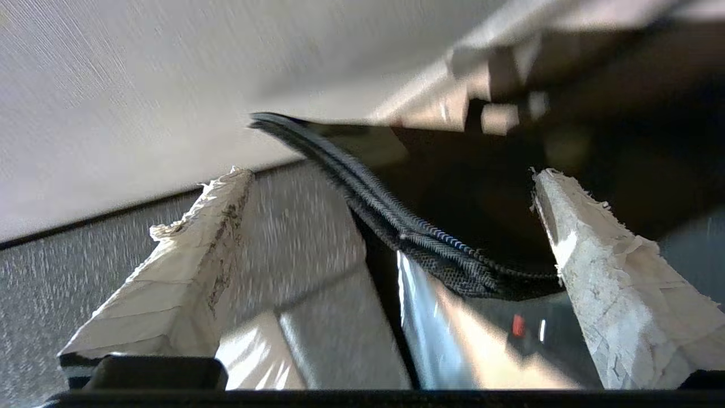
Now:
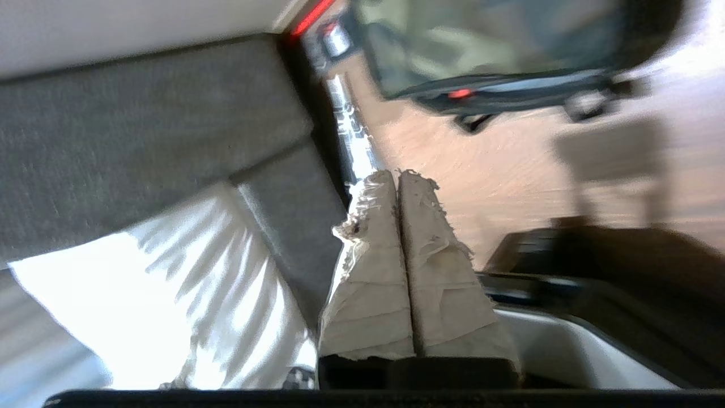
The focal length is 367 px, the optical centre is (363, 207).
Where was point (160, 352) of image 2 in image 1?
out of view
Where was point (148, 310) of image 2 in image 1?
out of view
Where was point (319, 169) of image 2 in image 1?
[369, 297]
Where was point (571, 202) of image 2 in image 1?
out of view
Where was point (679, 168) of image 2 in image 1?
out of view
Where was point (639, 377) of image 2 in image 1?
out of view
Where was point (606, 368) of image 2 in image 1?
out of view
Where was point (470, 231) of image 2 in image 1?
out of view
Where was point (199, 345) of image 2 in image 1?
out of view
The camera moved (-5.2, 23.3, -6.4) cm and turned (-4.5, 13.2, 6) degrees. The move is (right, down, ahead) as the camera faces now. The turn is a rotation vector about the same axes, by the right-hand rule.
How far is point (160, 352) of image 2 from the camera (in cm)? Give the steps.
Same point in image 1: out of view, so can't triangulate
Estimated depth: about 65.8 cm
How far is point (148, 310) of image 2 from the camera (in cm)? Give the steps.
Same point in image 1: out of view, so can't triangulate
Estimated depth: about 65.4 cm
